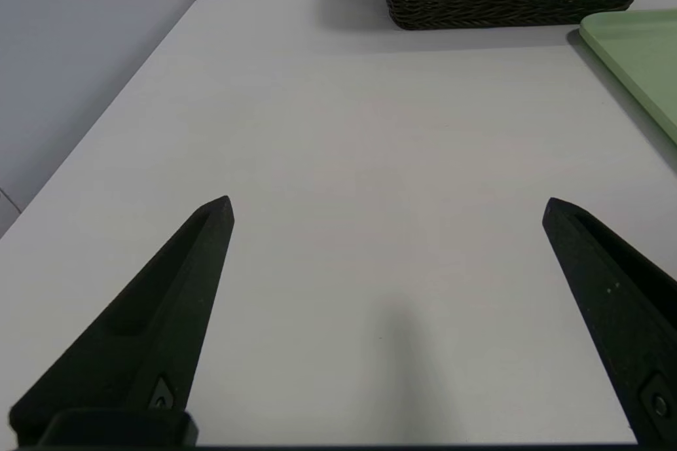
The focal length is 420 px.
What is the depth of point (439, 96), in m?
0.340
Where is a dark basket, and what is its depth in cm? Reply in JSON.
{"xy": [429, 5], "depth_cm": 41.1}
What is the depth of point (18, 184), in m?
0.293
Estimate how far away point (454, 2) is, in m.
0.406
